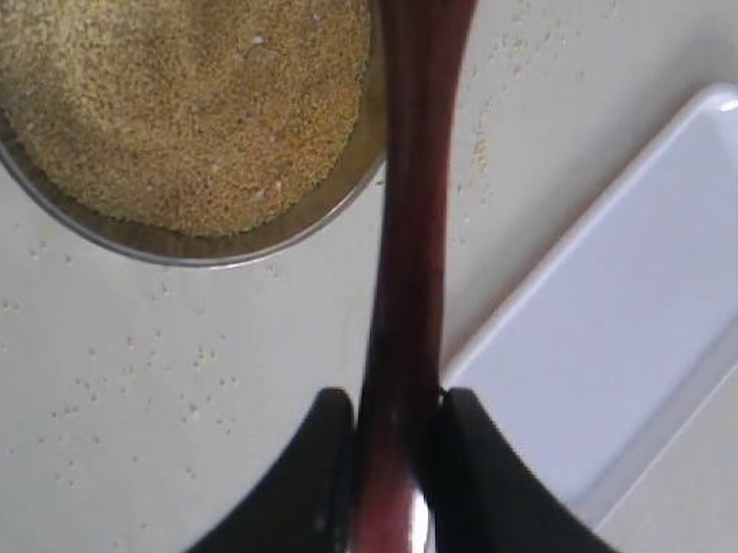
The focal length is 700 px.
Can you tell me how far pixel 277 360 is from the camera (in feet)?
1.115

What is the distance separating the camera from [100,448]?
1.036 feet

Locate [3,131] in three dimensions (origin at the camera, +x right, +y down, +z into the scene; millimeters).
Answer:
(-105, -42, 206)

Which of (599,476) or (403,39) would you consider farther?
(599,476)

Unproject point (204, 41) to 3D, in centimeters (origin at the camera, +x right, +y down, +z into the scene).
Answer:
(-5.7, -8.1, 24.4)

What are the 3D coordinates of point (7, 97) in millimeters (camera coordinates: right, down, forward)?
(-106, -53, 211)

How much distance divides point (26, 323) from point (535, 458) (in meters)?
0.304

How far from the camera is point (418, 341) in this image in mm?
105

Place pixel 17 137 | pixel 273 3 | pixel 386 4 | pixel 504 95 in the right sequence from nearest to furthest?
pixel 386 4
pixel 17 137
pixel 273 3
pixel 504 95

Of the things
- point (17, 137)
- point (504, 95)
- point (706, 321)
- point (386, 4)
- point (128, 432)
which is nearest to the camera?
point (386, 4)

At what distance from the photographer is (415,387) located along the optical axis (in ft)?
0.349

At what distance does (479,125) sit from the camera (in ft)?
1.130

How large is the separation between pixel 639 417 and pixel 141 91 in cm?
38.9

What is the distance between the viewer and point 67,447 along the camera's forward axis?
1.014ft

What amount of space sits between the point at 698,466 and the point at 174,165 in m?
0.466

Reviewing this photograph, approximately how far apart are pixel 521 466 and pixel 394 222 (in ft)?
0.125

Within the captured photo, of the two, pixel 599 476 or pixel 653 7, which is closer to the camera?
pixel 653 7

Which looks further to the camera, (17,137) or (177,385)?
(177,385)

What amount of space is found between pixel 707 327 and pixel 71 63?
0.427m

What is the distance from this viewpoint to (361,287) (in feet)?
1.137

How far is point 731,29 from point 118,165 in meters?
0.350

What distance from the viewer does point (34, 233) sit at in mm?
275

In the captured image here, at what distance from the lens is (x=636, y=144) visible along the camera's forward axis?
1.289 ft
